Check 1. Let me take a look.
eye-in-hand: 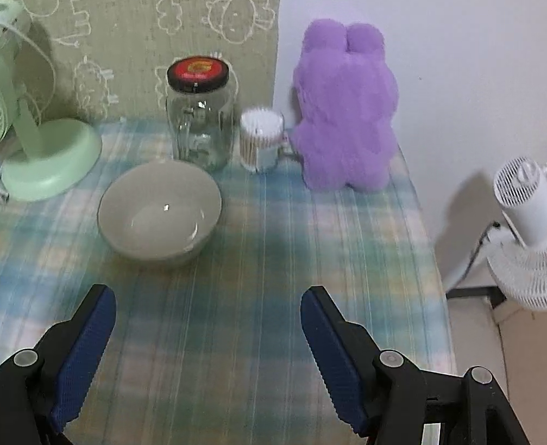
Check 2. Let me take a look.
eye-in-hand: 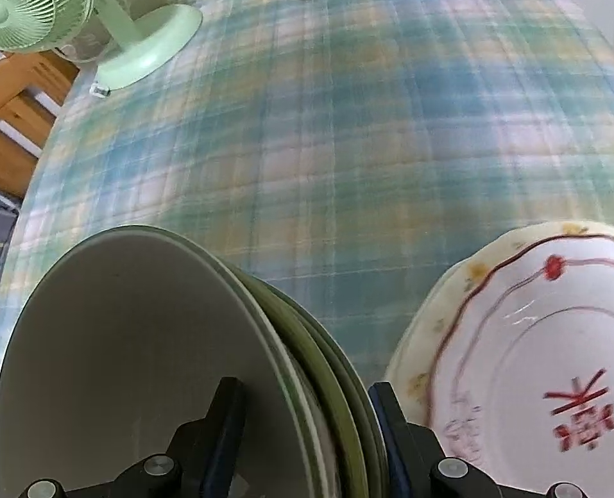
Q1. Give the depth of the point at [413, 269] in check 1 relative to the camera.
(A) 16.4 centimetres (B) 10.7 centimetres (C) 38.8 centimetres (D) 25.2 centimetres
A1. C

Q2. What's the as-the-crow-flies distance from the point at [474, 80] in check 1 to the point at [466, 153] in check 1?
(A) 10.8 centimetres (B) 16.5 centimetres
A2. B

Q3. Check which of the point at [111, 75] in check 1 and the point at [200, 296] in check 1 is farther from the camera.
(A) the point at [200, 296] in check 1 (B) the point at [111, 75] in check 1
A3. B

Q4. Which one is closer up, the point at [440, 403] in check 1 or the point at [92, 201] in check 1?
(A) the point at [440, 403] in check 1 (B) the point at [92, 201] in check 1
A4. A

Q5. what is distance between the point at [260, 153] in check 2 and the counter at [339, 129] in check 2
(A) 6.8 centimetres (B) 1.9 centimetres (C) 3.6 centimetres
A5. A

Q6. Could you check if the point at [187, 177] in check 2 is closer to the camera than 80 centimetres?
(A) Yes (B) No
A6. A

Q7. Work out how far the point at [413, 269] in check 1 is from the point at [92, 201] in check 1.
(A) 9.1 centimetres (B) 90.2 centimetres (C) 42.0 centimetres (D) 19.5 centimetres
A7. C

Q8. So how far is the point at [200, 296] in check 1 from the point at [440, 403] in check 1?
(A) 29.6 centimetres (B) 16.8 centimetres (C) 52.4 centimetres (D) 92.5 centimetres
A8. A

